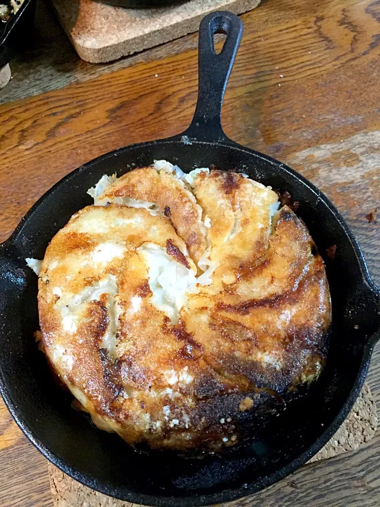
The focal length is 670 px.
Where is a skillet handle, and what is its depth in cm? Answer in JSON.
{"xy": [213, 74], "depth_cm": 41.2}
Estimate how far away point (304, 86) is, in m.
0.50
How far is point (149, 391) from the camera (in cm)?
34.7
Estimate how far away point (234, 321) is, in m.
0.36
